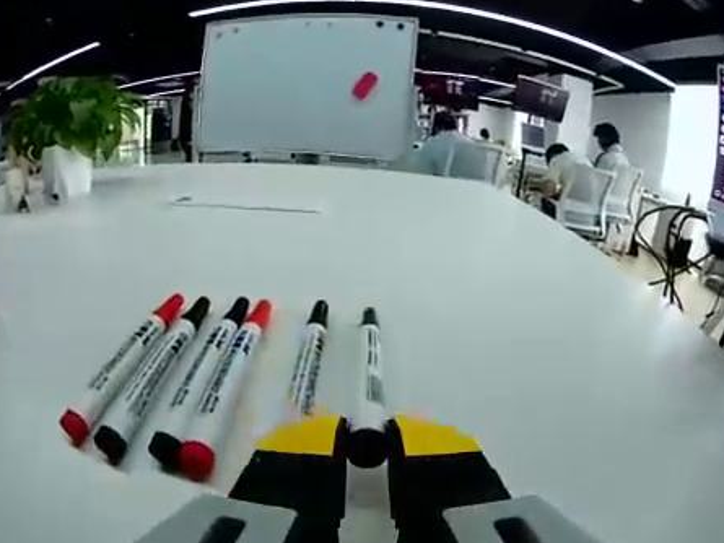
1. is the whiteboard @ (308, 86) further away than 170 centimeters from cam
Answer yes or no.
no
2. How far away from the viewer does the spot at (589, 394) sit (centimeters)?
16.6 centimeters.
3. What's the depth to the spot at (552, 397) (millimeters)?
The spot at (552, 397) sits about 167 millimeters away.
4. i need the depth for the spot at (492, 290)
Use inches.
11.6 inches, roughly.
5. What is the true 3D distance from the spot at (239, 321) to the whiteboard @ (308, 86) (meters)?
I'd say 1.251 meters.
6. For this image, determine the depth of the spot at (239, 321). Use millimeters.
207 millimeters, roughly.
